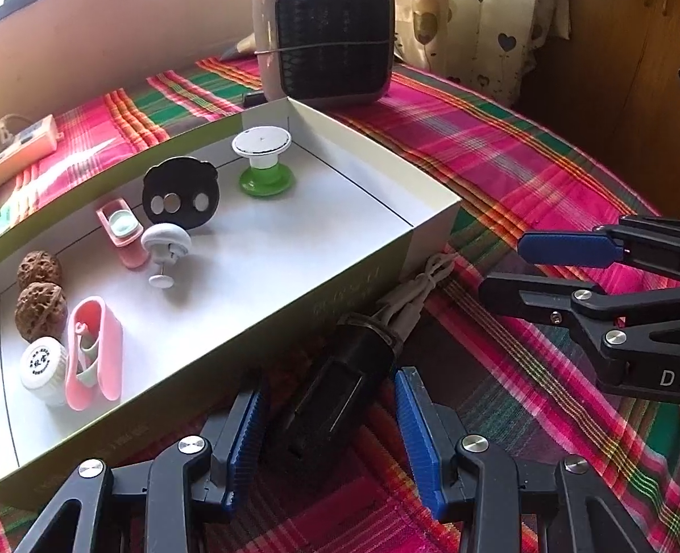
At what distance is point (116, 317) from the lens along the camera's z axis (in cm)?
14.3

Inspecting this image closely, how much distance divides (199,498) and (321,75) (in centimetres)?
28.5

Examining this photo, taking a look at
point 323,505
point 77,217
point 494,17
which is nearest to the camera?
point 323,505

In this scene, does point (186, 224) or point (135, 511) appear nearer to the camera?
point (135, 511)

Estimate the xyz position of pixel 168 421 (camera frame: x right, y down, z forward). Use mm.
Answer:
(-60, 50, 105)

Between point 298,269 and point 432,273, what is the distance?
0.208 ft

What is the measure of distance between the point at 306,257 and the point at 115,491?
13.3 cm

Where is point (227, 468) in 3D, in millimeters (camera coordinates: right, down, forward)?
(-26, 45, 70)

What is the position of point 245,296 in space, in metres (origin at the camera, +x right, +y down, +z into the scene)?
(-0.043, 0.009, 0.155)

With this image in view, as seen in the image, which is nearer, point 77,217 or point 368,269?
point 368,269

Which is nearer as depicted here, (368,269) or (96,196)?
(368,269)

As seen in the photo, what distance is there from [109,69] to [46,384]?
0.509 m

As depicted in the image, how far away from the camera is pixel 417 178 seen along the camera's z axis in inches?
6.63

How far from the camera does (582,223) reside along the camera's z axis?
21.0 cm

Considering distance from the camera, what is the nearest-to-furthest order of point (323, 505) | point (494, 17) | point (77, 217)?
1. point (323, 505)
2. point (77, 217)
3. point (494, 17)

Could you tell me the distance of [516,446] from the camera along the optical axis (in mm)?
116

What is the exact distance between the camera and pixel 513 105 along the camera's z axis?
32.01 inches

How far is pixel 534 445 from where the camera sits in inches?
4.55

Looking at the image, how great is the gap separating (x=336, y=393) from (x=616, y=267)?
0.678 feet

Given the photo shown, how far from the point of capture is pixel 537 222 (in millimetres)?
204

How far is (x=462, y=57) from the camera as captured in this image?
0.696 m

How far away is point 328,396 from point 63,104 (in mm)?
568

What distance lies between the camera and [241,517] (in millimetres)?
97
